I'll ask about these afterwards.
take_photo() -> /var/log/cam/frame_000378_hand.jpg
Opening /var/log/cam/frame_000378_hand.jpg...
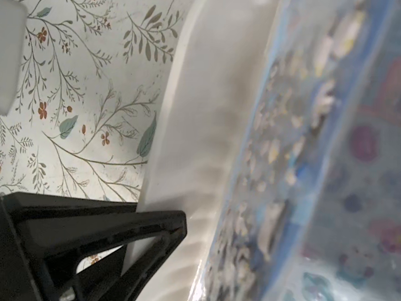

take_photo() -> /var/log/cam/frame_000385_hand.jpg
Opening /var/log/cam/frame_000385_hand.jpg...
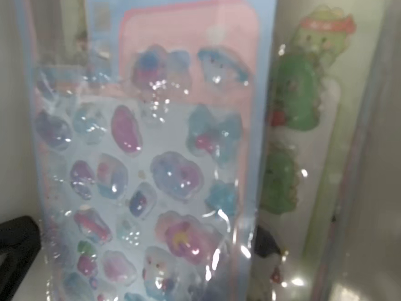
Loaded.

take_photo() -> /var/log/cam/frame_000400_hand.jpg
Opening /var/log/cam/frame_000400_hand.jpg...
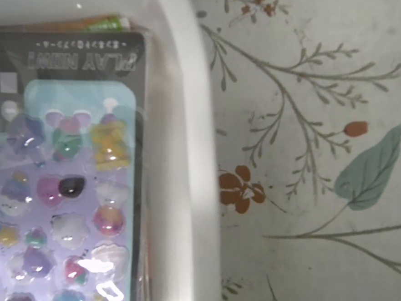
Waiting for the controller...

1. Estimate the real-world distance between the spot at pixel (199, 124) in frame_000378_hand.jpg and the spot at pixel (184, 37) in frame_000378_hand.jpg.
3.6 cm
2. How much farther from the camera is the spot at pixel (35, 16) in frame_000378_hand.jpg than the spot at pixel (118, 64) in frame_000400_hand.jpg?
23.4 cm
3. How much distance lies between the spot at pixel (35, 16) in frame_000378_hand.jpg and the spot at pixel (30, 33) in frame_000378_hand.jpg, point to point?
1.8 cm
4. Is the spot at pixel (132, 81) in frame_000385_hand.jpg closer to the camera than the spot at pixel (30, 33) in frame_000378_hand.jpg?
Yes
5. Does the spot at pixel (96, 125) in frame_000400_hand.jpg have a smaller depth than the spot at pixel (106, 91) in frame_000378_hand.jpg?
Yes
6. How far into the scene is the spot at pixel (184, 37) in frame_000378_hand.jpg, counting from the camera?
12.7 cm
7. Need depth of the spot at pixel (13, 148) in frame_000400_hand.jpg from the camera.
11.5 cm
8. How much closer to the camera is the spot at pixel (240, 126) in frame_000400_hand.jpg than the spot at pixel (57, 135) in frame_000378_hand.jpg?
19.0 cm
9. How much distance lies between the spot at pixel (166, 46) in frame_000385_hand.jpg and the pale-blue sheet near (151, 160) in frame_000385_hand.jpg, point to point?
3.2 cm
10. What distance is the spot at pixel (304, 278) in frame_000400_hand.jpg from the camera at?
12.1 cm
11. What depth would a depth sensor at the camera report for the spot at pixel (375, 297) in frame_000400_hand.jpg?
11.7 cm
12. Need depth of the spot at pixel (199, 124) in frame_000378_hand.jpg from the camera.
14.6 cm
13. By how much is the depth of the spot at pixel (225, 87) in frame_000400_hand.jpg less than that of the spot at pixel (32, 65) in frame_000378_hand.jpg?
22.2 cm
